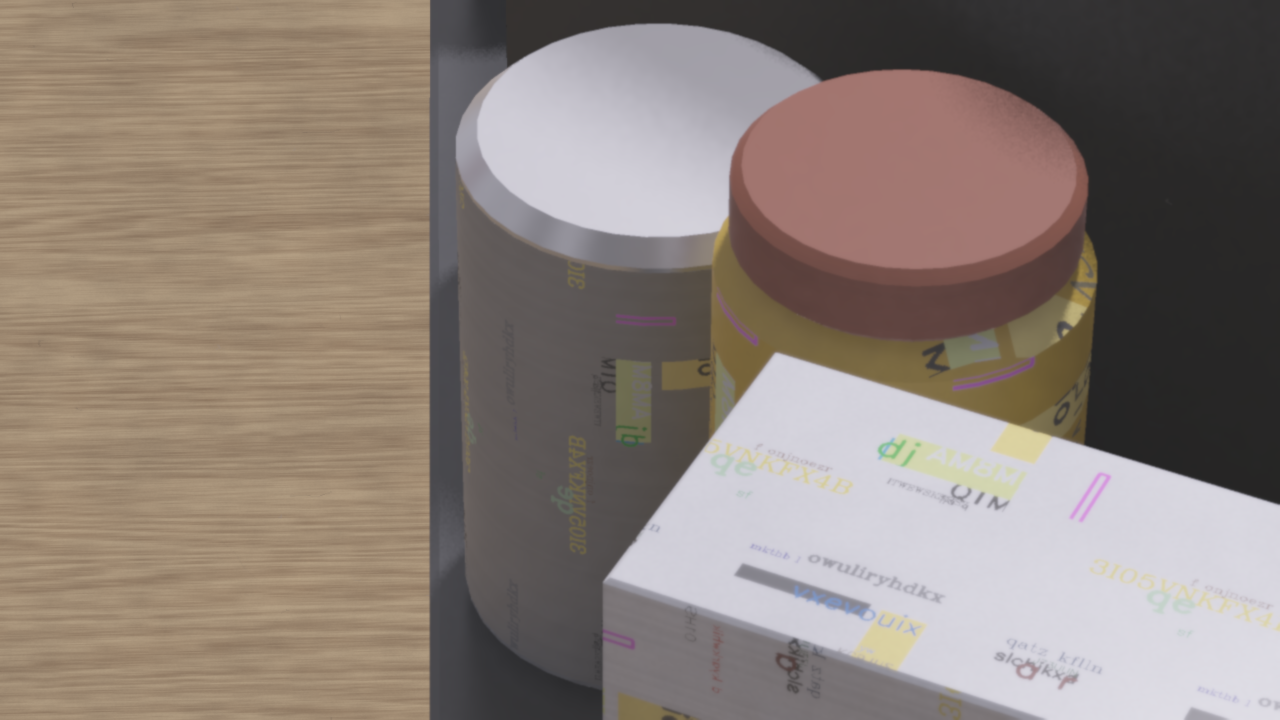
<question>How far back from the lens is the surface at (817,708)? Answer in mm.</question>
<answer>Somewhere near 727 mm.</answer>
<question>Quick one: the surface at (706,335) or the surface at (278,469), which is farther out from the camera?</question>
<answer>The surface at (278,469) sits farther back.</answer>
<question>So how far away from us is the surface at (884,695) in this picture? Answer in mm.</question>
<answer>Depth: 719 mm.</answer>
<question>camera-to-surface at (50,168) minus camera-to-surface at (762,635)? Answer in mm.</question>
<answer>The surface at (50,168) sits 1746 mm further back.</answer>
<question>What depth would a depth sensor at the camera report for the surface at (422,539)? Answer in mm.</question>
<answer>About 2249 mm.</answer>
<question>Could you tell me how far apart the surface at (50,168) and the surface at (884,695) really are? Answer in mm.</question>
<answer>They're about 1786 mm apart.</answer>
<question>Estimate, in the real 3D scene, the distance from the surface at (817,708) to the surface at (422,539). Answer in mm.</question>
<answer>I get 1528 mm.</answer>
